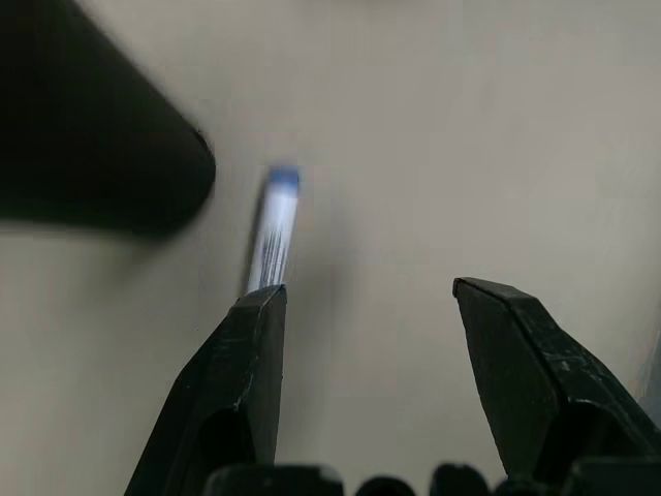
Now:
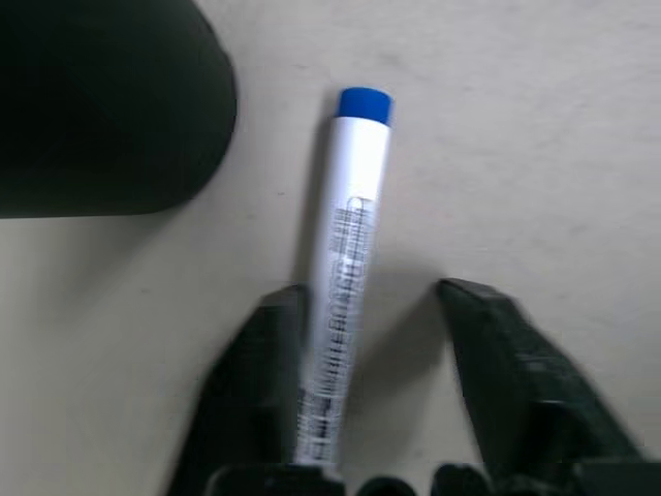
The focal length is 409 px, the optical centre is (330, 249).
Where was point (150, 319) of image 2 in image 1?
[143, 314]
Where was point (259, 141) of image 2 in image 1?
[224, 196]
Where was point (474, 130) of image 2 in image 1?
[360, 193]
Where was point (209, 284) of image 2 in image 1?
[185, 290]
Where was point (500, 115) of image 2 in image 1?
[376, 183]
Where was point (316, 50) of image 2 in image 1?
[263, 141]
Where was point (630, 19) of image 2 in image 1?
[453, 129]
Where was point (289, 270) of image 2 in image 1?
[239, 280]
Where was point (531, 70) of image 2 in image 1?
[395, 157]
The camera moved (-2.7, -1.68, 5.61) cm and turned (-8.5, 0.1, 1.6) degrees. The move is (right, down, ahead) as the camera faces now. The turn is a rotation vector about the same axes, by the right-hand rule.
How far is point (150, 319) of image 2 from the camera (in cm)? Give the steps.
Match in image 1: (143, 314)
Lens distortion: small
Corrected for the turn = (143, 314) rotated by (8.5, -0.1, -1.6) degrees = (146, 258)
Disparity in y = 258 − 319 = -61 px
Pixels from centre = 258 − 249 = 9 px
Depth = (focal length × move down − pixels from centre × move ahead) / disparity = (409 × (-1.68) − 9 × 5.61) / (-61) = (-687.12 − 50.49) / (-61) = -737.61 / (-61) = 12.1 cm
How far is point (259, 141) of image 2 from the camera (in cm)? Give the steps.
Match in image 1: (224, 196)
Lens distortion: small
Corrected for the turn = (224, 196) rotated by (8.5, -0.1, -1.6) degrees = (218, 136)
Disparity in x = 218 − 259 = -41 px
Pixels from centre = 218 − 330 = -112 px
Depth = (focal length × move right − pixels from centre × move ahead) / disparity = (409 × (-2.7) − (-112) × 5.61) / (-41) = (-1104.3 − (-628.32)) / (-41) = -475.98 / (-41) = 11.6 cm
